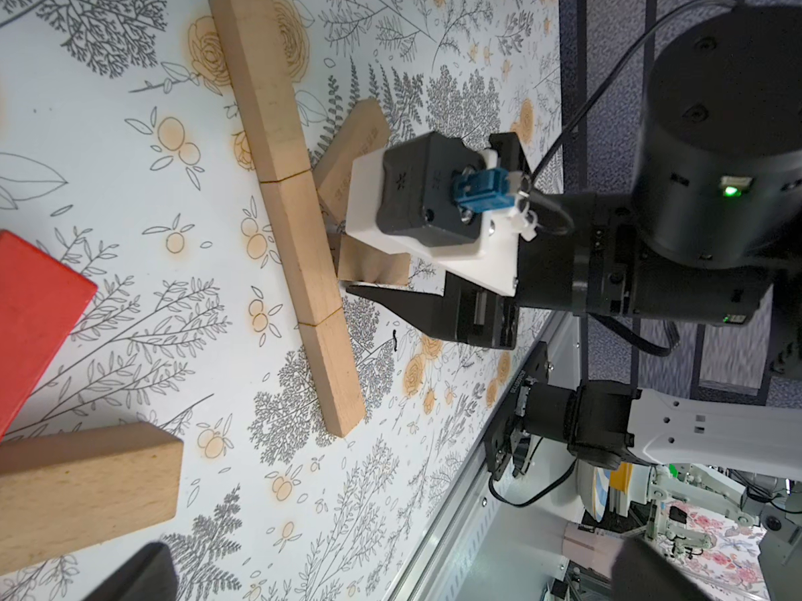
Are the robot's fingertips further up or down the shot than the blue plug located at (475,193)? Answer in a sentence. The robot's fingertips are further down in the shot.
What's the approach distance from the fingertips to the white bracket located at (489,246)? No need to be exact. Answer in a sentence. Looking down the gripper's axis, the fingertips are behind the white bracket located at (489,246) by 11 cm.
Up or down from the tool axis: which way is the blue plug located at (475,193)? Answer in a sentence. In the gripper's frame, the vertical direction toward the blue plug located at (475,193) is up.
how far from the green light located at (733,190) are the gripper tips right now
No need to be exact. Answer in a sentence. From the fingertips, the distance to the green light located at (733,190) comes to 15 cm.
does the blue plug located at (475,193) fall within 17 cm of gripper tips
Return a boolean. True
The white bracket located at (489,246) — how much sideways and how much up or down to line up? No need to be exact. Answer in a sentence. Lining up the fingers on the white bracket located at (489,246) means moving them 4 cm right and 3 cm up.
